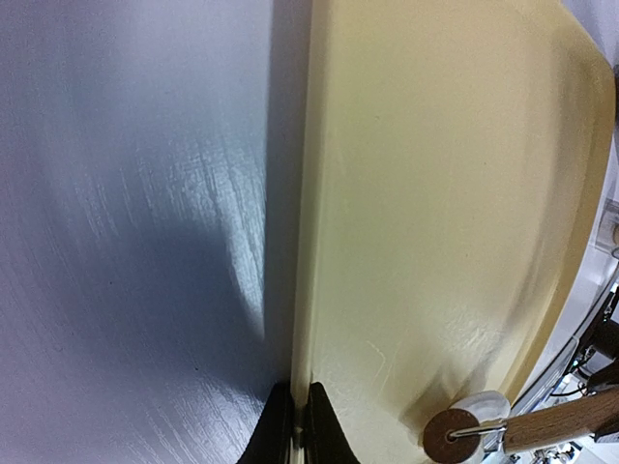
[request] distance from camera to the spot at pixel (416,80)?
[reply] The spot at pixel (416,80) sits about 80 millimetres away.
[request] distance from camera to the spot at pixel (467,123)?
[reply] The spot at pixel (467,123) sits about 94 millimetres away.
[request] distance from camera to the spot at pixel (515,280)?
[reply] The spot at pixel (515,280) sits about 148 millimetres away.
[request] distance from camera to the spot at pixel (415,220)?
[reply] The spot at pixel (415,220) sits about 95 millimetres away.
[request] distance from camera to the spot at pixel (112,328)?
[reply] The spot at pixel (112,328) sits about 62 millimetres away.
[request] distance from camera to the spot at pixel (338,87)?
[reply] The spot at pixel (338,87) sits about 70 millimetres away.
